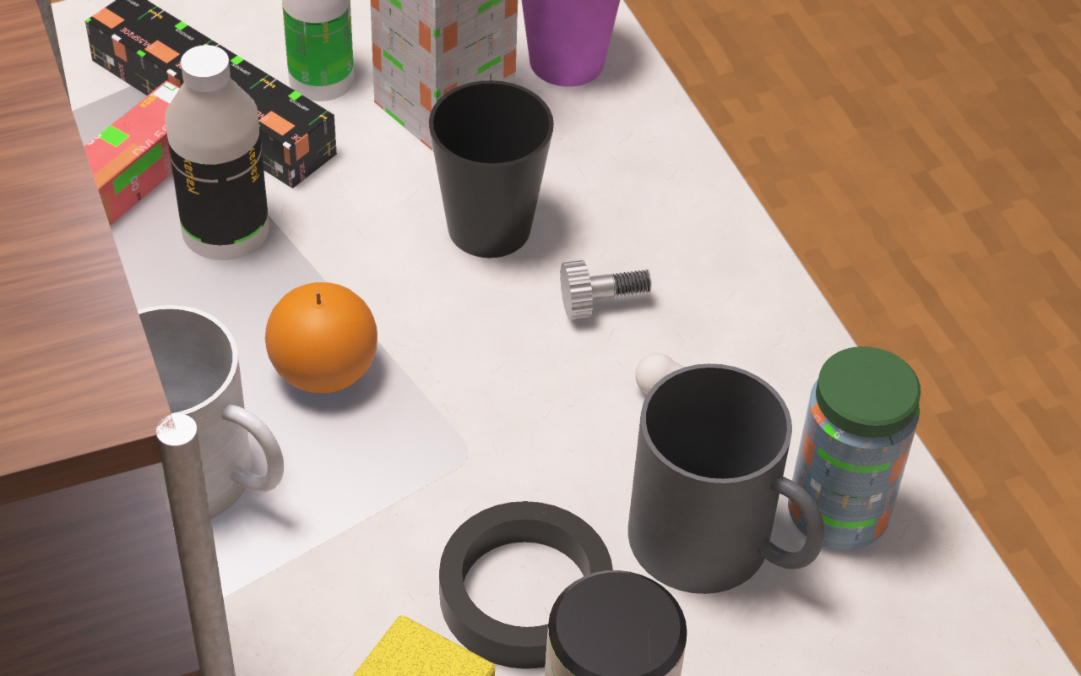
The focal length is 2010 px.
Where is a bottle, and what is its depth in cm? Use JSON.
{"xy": [216, 159], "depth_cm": 130.4}
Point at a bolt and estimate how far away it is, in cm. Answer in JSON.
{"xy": [596, 286], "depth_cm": 133.8}
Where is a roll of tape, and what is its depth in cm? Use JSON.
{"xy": [491, 536], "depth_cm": 121.7}
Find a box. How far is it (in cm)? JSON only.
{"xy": [154, 58], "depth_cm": 144.7}
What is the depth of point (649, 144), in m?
1.464
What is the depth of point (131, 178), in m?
1.388
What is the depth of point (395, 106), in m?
1.459
